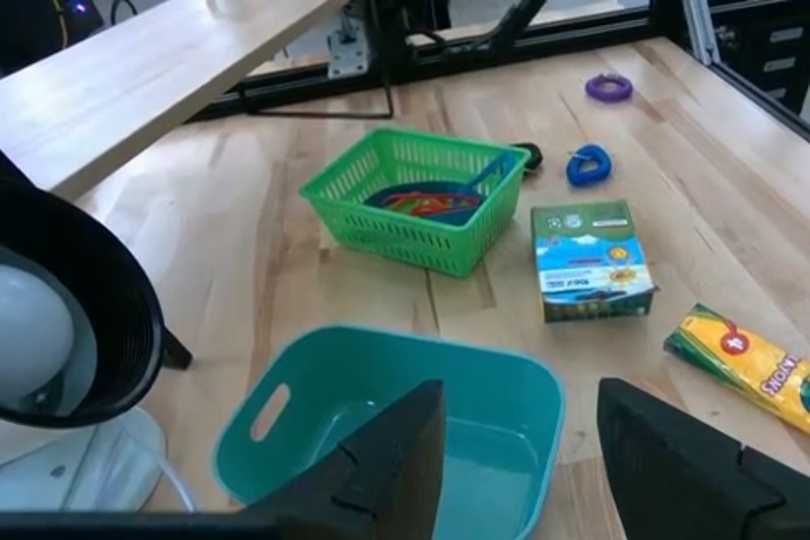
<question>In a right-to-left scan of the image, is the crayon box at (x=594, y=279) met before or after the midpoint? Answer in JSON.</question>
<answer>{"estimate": "before"}</answer>
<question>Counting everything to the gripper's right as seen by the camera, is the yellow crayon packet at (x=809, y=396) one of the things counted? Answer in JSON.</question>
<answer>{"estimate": "yes"}</answer>
